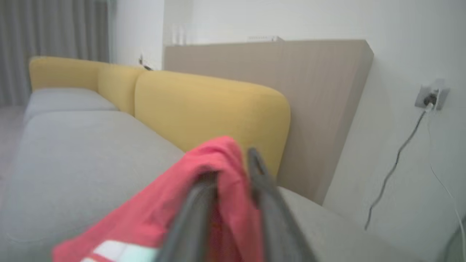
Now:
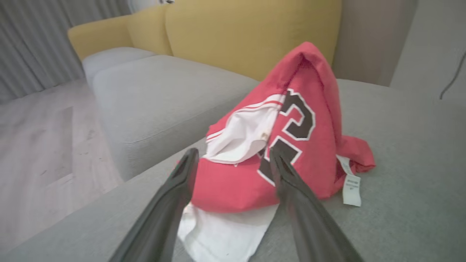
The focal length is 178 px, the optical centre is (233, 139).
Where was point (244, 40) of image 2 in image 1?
[202, 128]
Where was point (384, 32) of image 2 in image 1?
[322, 150]
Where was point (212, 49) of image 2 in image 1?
[172, 125]
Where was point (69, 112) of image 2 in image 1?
out of view
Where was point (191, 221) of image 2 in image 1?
out of view
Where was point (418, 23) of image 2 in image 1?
[349, 143]
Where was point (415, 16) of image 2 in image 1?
[347, 138]
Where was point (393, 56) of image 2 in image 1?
[330, 168]
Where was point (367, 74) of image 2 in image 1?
[308, 180]
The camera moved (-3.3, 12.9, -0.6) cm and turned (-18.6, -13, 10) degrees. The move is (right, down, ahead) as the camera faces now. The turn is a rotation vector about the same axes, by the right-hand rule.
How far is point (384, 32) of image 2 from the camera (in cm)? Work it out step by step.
In image 1: (322, 150)
Lens distortion: too large to triangulate
Estimated depth ≈ 60.7 cm
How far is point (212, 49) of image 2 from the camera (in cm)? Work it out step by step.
In image 1: (172, 125)
Lens distortion: small
Corrected for the turn = (172, 125) rotated by (18.6, 13, -10) degrees = (205, 74)
Parallax in y = 74 - 49 = 25 px
Pixels from centre = 74 - 139 = -65 px
Depth = (focal length * move down - pixels from centre * move ahead) / parallax = (178 * 12.9 - (-65) * (-0.6)) / 25 = (2296.2 - 39) / 25 = 2257.2 / 25 = 90.3 cm
